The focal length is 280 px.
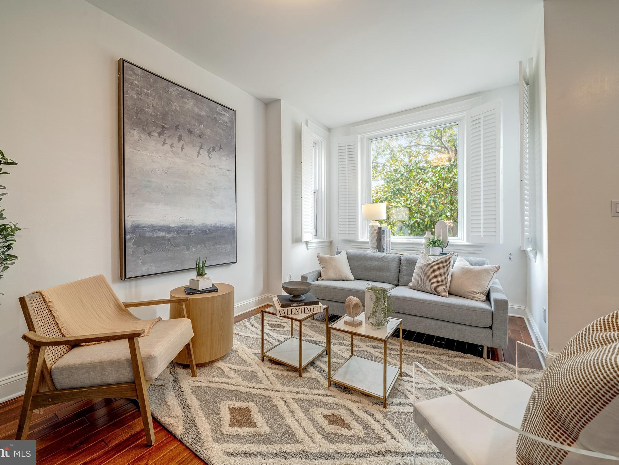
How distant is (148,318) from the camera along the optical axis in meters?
2.55

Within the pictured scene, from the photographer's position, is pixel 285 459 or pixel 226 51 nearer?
pixel 285 459

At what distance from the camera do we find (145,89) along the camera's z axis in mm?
2469

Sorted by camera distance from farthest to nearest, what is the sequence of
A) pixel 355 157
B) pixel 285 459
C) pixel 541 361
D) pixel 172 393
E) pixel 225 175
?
1. pixel 355 157
2. pixel 225 175
3. pixel 541 361
4. pixel 172 393
5. pixel 285 459

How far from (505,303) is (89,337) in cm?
286

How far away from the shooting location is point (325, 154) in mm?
4864

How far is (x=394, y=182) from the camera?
14.8 feet

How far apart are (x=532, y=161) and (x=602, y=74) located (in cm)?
92

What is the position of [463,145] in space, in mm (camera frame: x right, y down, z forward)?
(2156, -1213, 3900)

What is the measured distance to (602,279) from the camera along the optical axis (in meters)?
1.89

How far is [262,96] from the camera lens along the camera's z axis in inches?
146

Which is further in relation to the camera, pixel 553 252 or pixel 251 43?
pixel 251 43

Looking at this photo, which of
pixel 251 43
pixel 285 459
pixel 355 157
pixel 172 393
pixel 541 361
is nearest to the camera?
pixel 285 459

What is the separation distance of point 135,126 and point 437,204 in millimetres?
3853

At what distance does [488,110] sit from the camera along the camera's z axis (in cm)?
343

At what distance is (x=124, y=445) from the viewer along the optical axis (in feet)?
4.66

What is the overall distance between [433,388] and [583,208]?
1614 millimetres

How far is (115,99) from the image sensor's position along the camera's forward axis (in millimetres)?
2322

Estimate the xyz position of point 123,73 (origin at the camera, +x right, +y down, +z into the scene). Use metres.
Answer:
(-1.55, -1.32, 2.30)

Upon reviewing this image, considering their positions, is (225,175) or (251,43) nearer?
(251,43)

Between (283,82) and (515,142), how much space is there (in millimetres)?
2919

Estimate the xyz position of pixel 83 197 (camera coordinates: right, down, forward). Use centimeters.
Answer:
(-173, -27, 212)

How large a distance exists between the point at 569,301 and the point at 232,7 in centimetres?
335
